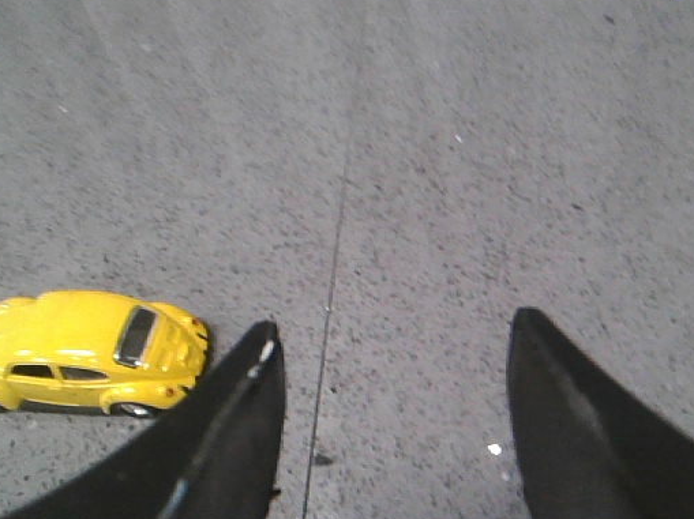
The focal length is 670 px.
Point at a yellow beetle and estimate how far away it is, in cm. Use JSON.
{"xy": [112, 353], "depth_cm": 27.3}
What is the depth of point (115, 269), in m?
0.34
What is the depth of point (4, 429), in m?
0.29
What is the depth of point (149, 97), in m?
0.44
